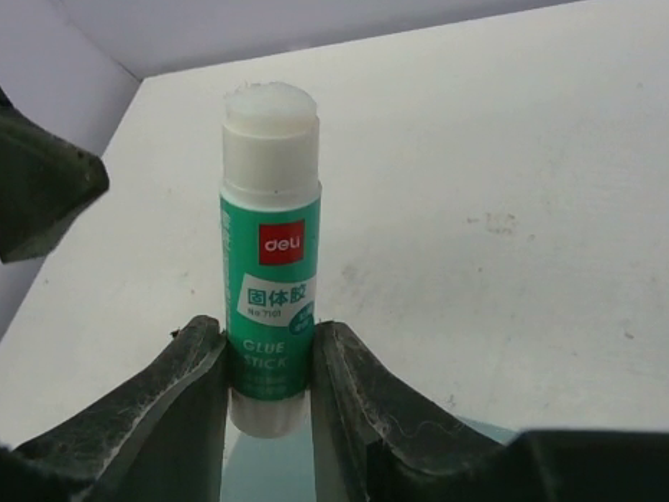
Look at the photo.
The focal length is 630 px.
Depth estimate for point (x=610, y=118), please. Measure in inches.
17.6
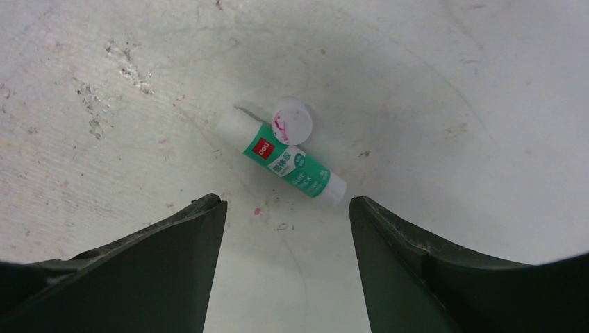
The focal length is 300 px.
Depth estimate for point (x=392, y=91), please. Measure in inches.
6.5
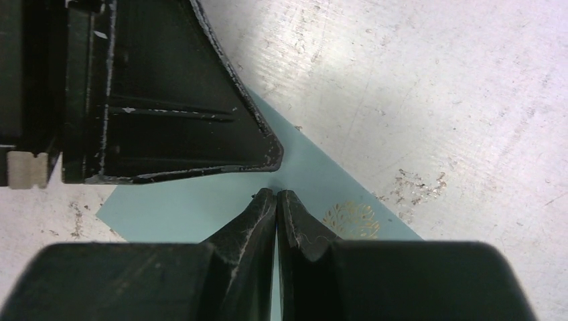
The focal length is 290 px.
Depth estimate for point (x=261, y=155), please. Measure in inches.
5.2
